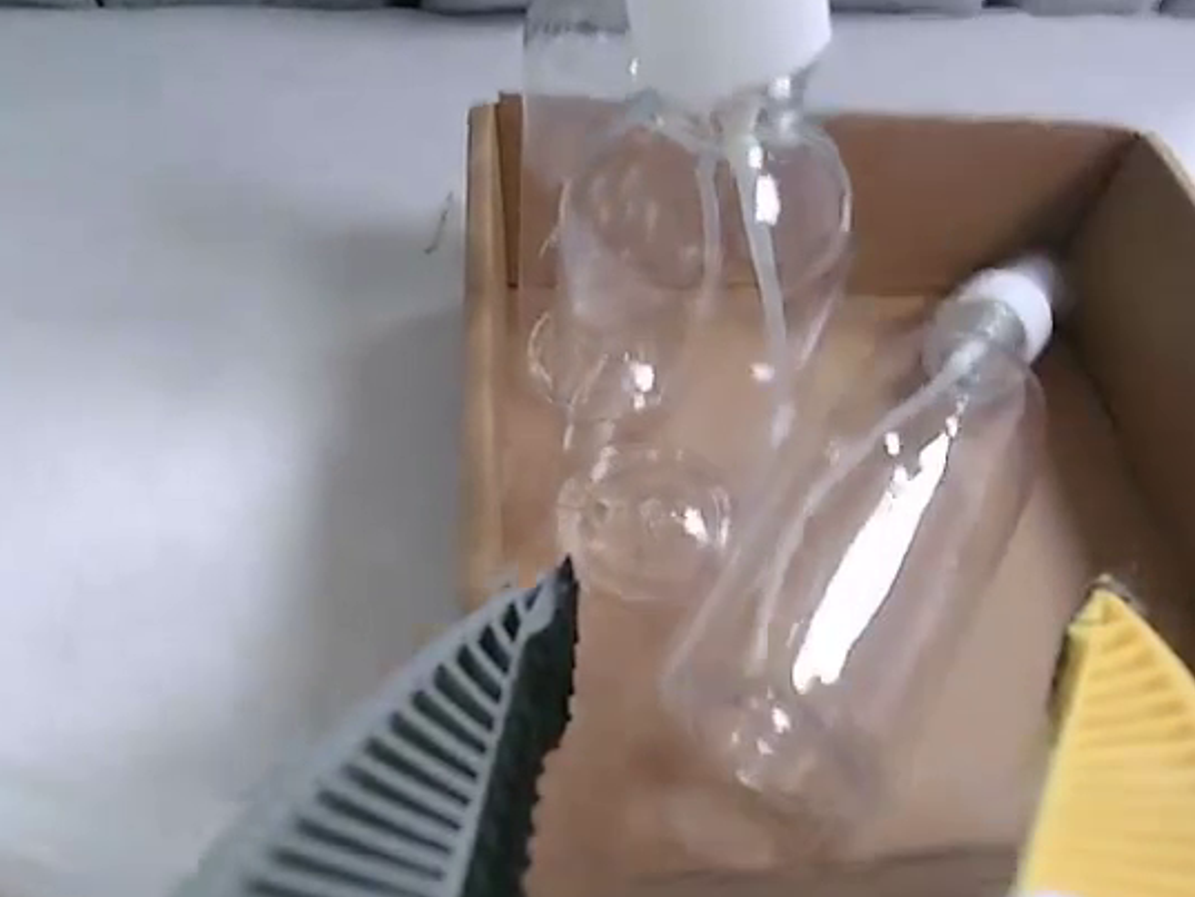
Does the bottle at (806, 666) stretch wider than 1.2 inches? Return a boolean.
True
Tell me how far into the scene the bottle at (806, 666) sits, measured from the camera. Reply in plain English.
The bottle at (806, 666) lies at roughly 18.3 centimetres from the camera.
